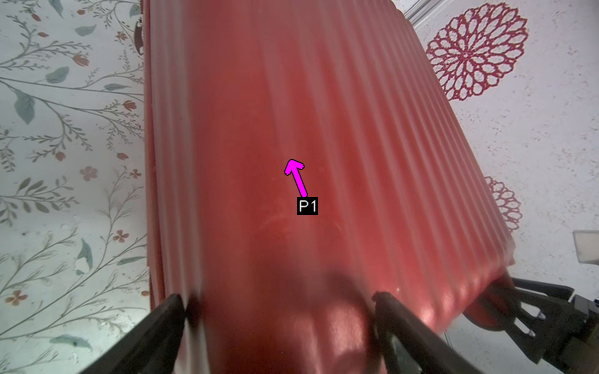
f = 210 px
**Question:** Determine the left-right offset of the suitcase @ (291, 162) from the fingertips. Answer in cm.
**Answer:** Right by 0.3 cm

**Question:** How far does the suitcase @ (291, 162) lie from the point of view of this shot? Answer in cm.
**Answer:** 9.7 cm

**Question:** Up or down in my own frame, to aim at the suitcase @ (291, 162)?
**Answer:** Up

